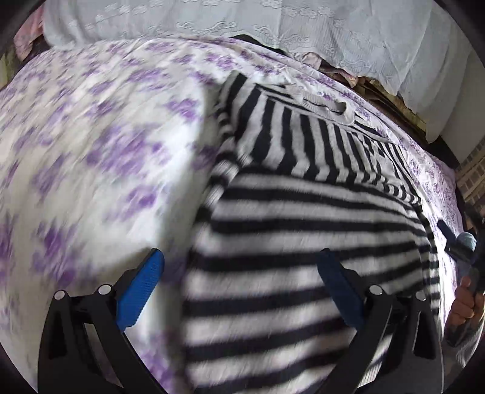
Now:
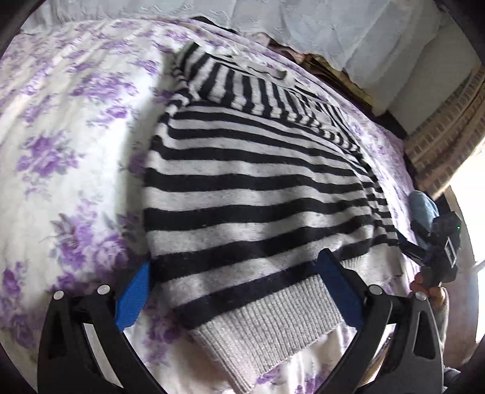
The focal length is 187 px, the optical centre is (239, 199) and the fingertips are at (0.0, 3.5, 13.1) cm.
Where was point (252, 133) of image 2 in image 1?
[316, 218]
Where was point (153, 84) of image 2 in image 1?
[191, 136]
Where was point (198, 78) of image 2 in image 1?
[248, 133]
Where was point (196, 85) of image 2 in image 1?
[246, 145]
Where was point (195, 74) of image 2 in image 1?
[244, 128]
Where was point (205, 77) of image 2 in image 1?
[257, 130]
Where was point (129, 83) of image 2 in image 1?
[159, 142]
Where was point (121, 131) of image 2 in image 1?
[150, 230]
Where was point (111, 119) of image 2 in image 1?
[133, 212]
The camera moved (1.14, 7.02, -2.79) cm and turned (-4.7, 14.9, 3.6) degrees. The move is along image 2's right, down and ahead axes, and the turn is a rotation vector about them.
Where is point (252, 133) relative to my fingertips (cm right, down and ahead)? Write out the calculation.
In image 1: (316, 218)
Lens distortion: small
Corrected for the turn = (316, 218) rotated by (4.7, -14.9, -3.6) degrees = (264, 199)
Parallax in y = 199 − 133 = 66 px
Pixels from centre = 199 − 199 = 0 px
Depth = (focal length × move down − pixels from centre × move ahead) / parallax = (187 × 7.02 − 0 × (-2.79)) / 66 = (1312.74 − 0) / 66 = 1312.74 / 66 = 19.9 cm
Right of the camera ≈ 1.4 cm
Down from the camera ≈ -7.3 cm
Offset = (right, down, depth) − fingertips = (1.4, -7.3, 19.9) − (0.0, 3.5, 13.1) = (1.4, -10.8, 6.8) cm
Would the fingertips close on that exact spot? no
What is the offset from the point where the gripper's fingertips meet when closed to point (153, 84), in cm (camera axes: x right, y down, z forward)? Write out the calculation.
In image 1: (191, 136)
Lens distortion: too large to triangulate
Estimated depth ≈ 17.6 cm
Right of the camera ≈ -10.5 cm
Down from the camera ≈ -14.0 cm
Offset = (right, down, depth) − fingertips = (-10.5, -14.0, 17.6) − (0.0, 3.5, 13.1) = (-10.5, -17.5, 4.5) cm
Would the fingertips close on that exact spot? no
